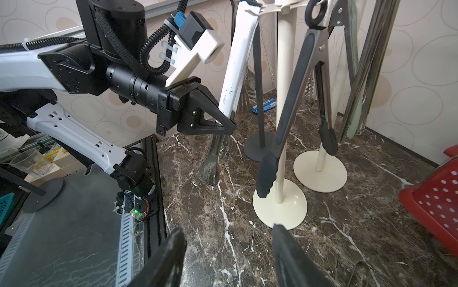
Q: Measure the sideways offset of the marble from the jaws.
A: Roughly 29.5 centimetres right.
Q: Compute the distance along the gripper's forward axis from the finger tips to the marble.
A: The marble: 18.8 centimetres.
